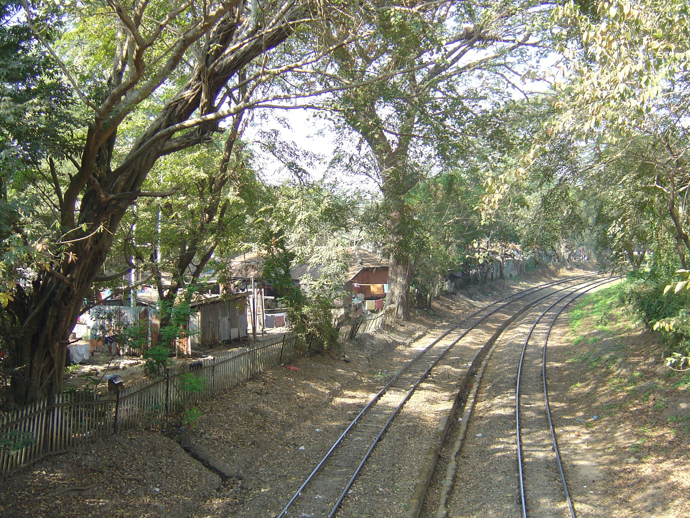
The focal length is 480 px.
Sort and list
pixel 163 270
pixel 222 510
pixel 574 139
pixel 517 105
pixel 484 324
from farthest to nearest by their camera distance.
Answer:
pixel 484 324 → pixel 517 105 → pixel 163 270 → pixel 574 139 → pixel 222 510

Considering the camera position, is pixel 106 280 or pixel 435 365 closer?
pixel 106 280

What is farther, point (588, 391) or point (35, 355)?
point (588, 391)

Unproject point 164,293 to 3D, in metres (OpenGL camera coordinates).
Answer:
(-6.17, -1.19, -16.53)

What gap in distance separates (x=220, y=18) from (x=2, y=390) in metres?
7.38

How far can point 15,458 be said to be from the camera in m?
6.89

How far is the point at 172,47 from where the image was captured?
9.05 m

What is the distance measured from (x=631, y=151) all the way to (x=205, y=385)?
1080 cm

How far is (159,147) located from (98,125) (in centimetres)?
143

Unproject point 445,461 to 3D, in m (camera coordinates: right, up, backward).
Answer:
(2.04, -4.12, -9.81)

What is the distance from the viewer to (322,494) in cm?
809

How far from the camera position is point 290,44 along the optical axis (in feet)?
41.2

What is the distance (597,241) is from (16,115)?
1870 cm

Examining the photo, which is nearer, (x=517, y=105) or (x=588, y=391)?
(x=588, y=391)

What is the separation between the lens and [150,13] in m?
11.7

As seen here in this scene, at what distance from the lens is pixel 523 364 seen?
17.2 meters

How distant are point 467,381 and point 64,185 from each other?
12.9 metres

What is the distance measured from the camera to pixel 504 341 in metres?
22.1

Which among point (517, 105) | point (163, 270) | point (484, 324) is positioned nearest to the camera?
point (163, 270)

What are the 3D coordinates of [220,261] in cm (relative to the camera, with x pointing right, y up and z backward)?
(-400, -8, -1551)

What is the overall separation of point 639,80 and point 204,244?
10.7 meters

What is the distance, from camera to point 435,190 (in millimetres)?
24844

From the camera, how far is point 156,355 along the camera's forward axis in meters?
9.79
